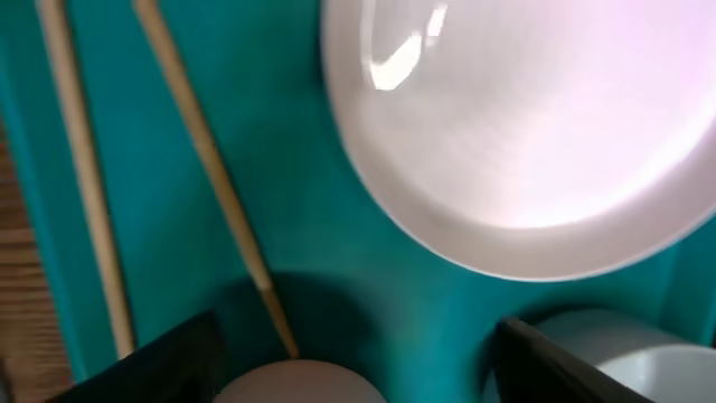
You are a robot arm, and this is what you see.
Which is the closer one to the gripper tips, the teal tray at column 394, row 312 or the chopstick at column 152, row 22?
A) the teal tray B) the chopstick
A
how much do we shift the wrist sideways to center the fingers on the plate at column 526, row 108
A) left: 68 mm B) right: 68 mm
B
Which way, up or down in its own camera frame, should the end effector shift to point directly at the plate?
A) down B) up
B
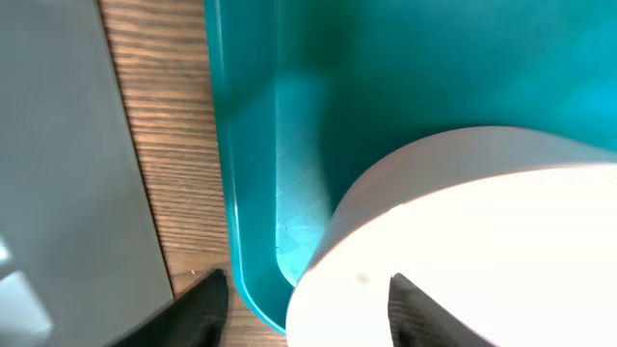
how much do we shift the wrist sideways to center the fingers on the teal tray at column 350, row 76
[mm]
Right: 14 mm
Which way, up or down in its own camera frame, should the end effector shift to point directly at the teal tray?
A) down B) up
B
